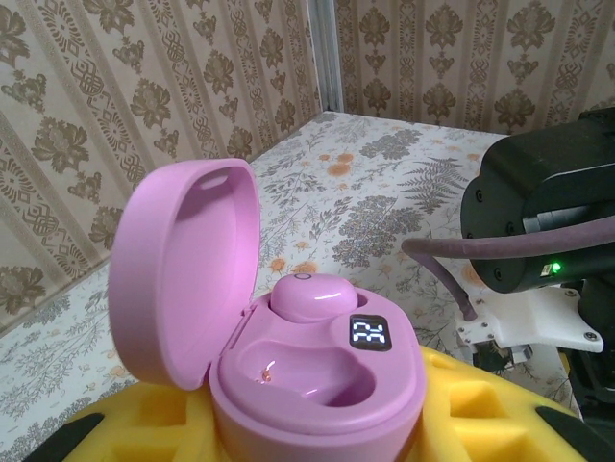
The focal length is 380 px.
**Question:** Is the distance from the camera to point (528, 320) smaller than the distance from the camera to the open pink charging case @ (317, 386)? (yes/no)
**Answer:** no

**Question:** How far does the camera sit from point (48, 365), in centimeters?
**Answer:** Depth: 40.7 centimeters.

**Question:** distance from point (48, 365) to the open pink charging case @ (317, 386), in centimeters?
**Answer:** Approximately 46.1 centimeters.

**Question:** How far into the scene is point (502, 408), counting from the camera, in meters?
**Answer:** Roughly 0.065 meters.

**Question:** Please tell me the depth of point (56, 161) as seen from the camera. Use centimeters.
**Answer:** Its depth is about 48.3 centimeters.

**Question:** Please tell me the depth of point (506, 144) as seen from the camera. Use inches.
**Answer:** Its depth is about 6.4 inches.

